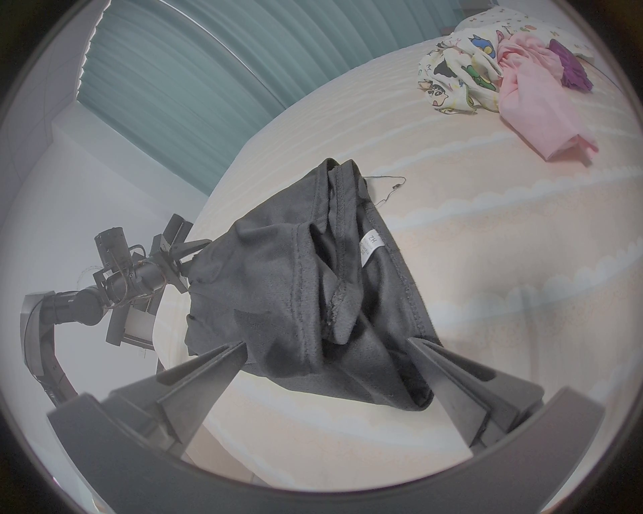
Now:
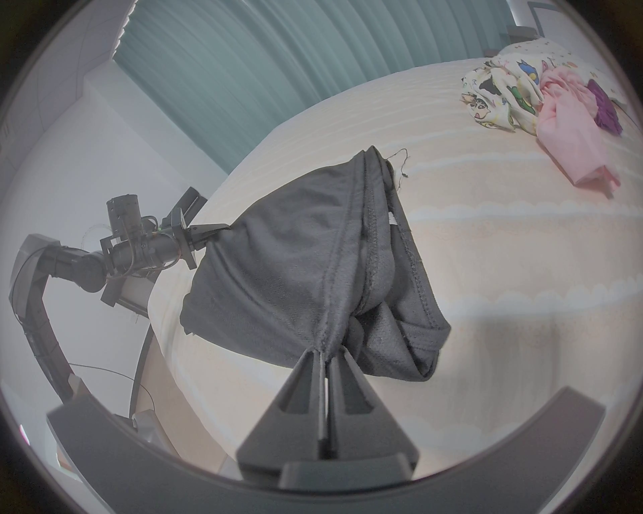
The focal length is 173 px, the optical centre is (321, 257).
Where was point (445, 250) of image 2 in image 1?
[409, 260]
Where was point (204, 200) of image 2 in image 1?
[190, 225]
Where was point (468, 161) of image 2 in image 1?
[428, 157]
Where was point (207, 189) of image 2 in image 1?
[190, 214]
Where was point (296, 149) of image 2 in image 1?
[267, 166]
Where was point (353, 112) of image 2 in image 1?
[316, 119]
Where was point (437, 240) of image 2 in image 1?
[401, 250]
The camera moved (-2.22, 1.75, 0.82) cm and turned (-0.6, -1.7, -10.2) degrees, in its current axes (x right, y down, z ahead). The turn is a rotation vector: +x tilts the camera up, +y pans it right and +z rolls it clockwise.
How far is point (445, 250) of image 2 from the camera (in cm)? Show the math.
Match in image 1: (409, 260)
Lens distortion: too large to triangulate
Depth ≈ 10.8 cm
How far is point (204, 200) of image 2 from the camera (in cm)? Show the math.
Match in image 1: (190, 225)
Lens distortion: too large to triangulate
Depth ≈ 189.0 cm
